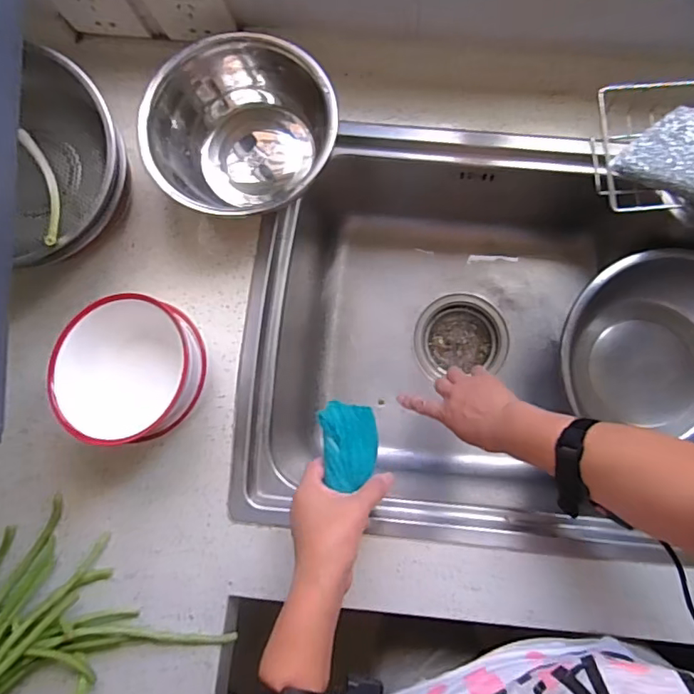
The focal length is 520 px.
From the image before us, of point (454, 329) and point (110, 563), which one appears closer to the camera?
point (110, 563)

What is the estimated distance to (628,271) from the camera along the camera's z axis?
0.625m

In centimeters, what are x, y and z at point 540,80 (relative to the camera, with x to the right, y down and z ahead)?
(22.3, -30.7, 55.3)

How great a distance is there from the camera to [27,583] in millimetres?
575

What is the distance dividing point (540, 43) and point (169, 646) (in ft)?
2.400

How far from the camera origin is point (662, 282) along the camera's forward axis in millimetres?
625

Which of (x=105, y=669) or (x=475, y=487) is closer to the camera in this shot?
(x=105, y=669)

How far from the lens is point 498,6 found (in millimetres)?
515

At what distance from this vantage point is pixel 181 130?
545mm

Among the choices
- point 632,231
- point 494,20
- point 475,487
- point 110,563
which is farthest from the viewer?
point 475,487

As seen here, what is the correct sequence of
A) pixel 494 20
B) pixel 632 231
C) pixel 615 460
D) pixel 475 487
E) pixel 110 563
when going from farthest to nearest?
pixel 475 487
pixel 632 231
pixel 110 563
pixel 494 20
pixel 615 460

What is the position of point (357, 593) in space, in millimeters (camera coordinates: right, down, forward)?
(14, 238, 543)

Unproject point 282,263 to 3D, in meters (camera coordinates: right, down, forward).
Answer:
(-0.071, -0.098, 0.603)

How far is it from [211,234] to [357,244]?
240 mm

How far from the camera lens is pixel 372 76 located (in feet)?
1.897

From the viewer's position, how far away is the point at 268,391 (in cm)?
59.3

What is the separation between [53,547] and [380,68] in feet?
2.015

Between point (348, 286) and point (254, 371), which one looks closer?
point (254, 371)

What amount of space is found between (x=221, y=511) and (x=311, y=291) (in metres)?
0.306

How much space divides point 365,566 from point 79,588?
28.0cm

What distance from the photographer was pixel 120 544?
584 mm

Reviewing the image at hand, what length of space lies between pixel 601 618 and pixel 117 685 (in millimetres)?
469

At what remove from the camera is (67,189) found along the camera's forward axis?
22.91 inches
